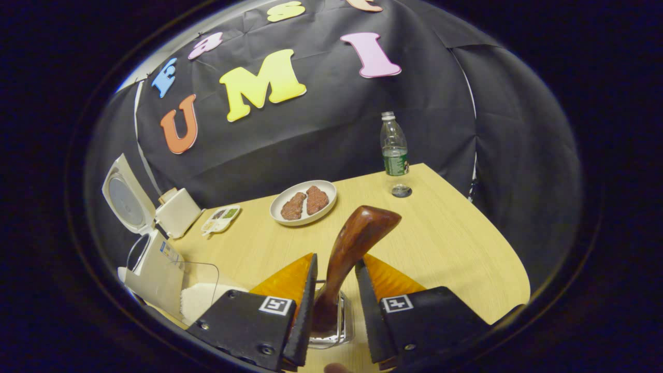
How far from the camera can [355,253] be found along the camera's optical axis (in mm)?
101

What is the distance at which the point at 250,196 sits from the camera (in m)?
0.682

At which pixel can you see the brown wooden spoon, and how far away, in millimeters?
(359, 236), 94 millimeters

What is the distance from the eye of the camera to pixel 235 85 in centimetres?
47.1

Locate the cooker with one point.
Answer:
[153,264]

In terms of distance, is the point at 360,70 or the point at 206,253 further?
the point at 360,70

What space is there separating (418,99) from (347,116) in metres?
0.311

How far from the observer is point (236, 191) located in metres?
0.670

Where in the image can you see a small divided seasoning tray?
(221, 217)

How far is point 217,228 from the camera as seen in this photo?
0.452 m

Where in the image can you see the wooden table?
(445, 243)

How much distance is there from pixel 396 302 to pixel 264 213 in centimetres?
49.0

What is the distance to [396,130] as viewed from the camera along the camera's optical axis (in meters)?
0.320

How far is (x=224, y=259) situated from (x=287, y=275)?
0.357 m

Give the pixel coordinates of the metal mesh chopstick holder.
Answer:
(343,324)

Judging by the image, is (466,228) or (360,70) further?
(360,70)

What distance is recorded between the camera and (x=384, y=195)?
41.0 cm

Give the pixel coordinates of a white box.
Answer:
(178, 211)

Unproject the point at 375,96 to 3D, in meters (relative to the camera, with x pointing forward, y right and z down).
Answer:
(0.509, 0.157, -0.394)

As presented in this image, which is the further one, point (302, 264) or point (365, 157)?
point (365, 157)

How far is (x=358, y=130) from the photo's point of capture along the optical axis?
0.573 m

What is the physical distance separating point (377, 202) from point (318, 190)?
184 mm

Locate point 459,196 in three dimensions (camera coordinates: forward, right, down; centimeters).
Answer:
(31.3, 30.3, 1.6)
